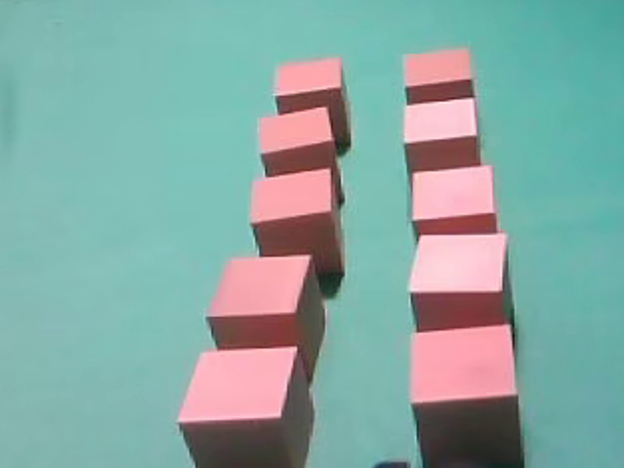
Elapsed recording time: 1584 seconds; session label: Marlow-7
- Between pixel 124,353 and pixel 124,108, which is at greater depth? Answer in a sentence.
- Pixel 124,108 is more distant.
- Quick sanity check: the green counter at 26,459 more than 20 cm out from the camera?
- yes
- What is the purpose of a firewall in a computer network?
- A firewall monitors network traffic and blocks connections that its security rules do not permit.
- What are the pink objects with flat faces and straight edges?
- The pink objects are cube-shaped blocks.
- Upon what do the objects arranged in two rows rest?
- A green surface
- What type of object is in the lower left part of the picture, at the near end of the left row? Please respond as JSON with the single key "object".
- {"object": "block"}
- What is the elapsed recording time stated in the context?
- The elapsed recording time is 1584 seconds.
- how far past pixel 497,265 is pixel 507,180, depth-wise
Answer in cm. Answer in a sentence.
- Pixel 507,180 is 8.7 cm farther back.
